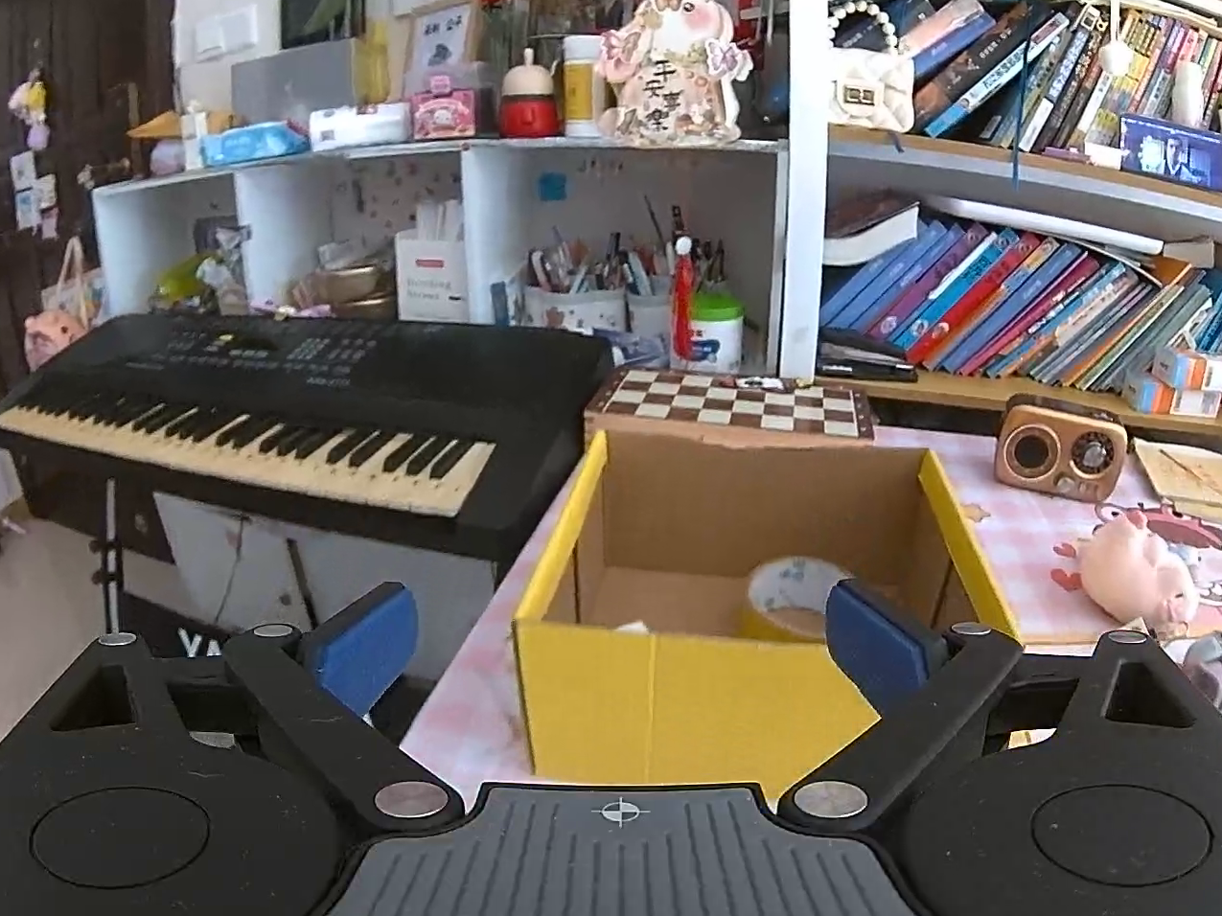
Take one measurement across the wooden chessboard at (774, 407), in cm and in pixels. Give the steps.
Actual span ≈ 28.7 cm
Edge pixels: (596, 396), (871, 413)
Span in pixels = √((871 - 596)² + (413 - 396)²) = 276 px
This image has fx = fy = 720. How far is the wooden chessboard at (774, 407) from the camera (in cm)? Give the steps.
Depth = focal length · actual span / span in pixels = 720 · 28.7 / 276 = 74.9 cm
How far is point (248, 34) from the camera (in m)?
1.072
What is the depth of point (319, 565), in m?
1.171
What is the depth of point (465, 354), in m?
0.828
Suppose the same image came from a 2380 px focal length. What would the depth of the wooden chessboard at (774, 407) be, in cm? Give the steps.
Depth = focal length · actual span / span in pixels = 2380 · 28.7 / 276 = 247.5 cm
